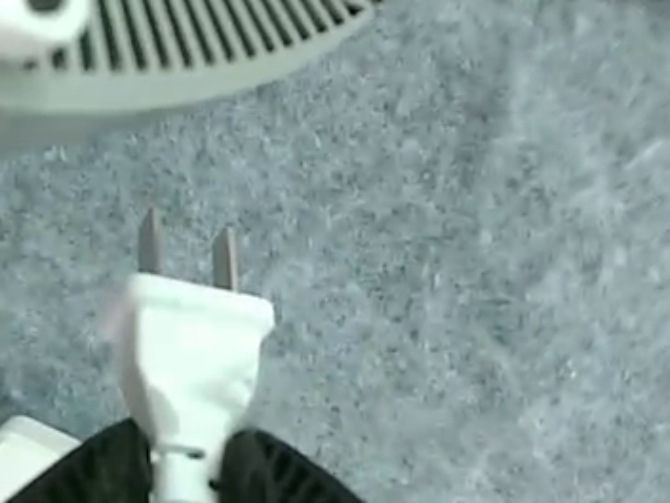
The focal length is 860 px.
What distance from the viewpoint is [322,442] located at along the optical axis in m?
0.238

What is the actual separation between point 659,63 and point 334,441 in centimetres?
15.1

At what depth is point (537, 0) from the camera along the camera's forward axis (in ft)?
0.885

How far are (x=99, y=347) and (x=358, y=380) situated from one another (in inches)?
2.84

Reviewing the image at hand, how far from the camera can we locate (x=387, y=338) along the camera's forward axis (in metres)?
0.245

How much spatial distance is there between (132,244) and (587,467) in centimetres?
14.5

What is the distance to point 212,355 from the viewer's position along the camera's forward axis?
0.423 ft

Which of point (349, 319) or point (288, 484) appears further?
point (349, 319)

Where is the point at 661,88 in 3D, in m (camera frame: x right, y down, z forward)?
(0.098, -0.049, 0.276)

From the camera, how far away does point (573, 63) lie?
10.65 inches

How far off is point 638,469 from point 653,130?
0.101 m

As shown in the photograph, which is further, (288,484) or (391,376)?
(391,376)

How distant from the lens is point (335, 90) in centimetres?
25.0

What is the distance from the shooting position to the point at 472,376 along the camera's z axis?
250 mm

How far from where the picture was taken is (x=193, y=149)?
23.7 centimetres

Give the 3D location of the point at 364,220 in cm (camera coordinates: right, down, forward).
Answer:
(0.8, -0.9, 24.7)

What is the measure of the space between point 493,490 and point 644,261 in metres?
0.082

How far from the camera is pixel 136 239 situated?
23.1 centimetres

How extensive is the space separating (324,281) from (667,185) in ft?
0.358

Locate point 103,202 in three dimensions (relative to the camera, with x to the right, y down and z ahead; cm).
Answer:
(-6.2, -1.3, 23.0)

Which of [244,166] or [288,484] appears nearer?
[288,484]
